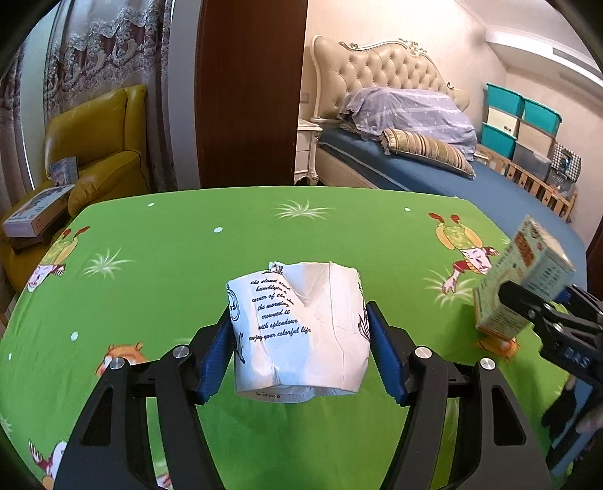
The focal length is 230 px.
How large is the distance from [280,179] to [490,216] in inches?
30.01

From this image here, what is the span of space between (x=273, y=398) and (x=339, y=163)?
152.3cm

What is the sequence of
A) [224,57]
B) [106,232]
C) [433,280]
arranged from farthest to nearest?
[224,57], [106,232], [433,280]

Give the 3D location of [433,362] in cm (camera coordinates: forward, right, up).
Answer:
(6.7, 4.7, -4.1)

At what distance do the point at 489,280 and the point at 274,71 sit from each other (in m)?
0.60

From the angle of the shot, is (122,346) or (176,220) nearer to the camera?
(122,346)

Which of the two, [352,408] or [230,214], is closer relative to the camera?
[352,408]

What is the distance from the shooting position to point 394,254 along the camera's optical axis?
0.24 metres

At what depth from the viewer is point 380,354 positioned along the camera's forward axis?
8.9cm

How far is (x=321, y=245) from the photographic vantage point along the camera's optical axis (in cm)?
24.7

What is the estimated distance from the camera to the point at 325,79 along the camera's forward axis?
1.39m

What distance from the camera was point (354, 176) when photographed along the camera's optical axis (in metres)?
1.34

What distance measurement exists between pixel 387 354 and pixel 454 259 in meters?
0.23

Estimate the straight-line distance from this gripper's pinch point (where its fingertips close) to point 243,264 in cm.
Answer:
10.5

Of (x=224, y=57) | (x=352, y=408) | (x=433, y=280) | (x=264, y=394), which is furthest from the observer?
(x=224, y=57)

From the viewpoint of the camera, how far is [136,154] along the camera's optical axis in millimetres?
915

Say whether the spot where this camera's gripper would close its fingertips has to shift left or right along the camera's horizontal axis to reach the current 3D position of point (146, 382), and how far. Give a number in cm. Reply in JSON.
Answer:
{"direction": "left", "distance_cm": 5.6}

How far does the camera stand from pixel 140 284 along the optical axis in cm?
18.3

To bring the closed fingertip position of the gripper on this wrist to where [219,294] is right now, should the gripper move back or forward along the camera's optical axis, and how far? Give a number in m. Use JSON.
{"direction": "forward", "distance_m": 0.056}

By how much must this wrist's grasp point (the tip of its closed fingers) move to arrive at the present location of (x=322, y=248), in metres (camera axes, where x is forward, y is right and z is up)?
(0.113, 0.019, 0.036)

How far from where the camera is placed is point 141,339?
141 millimetres

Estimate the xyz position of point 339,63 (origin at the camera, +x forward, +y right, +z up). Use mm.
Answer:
(1323, 270, 1390)

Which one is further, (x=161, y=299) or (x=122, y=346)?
(x=161, y=299)

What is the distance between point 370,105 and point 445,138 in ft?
2.14

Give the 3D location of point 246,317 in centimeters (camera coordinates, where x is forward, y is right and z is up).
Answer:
(8.6, -2.2, -2.7)

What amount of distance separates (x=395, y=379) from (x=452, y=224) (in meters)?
0.33

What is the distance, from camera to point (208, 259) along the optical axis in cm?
21.9
